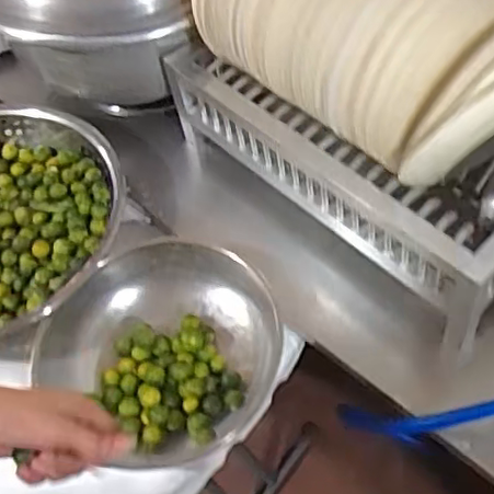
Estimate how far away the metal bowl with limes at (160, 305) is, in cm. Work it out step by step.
Endpoints: (114, 467), (275, 306)
Physical span ≈ 27.4 cm
Span in pixels = √((275 − 114)² + (467 − 306)²) = 228 px
Focal length ≈ 670 px
Depth = focal length × physical span / span in pixels = 670 × 27.4 / 228 = 80.5 cm
